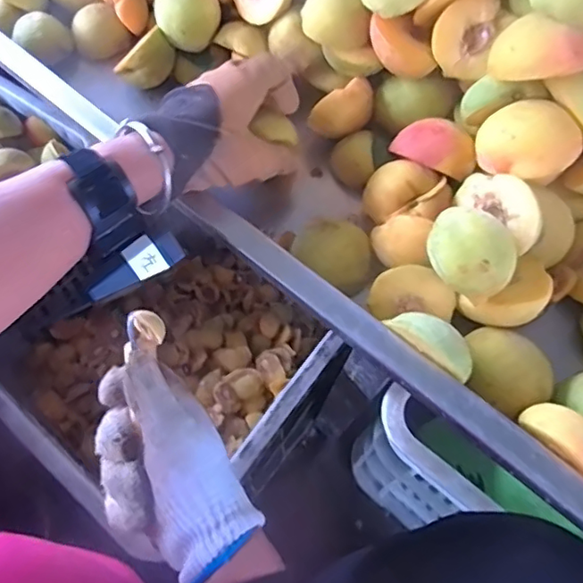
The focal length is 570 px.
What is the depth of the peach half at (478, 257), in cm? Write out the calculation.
Opposite edges: (472, 208), (472, 298)
True size ≈ 5.9 cm
Size in the image = 298 − 208 = 90 px
Depth = focal length × true size ÷ size in the image = 570 × 5.9 ÷ 90 = 37.4 cm
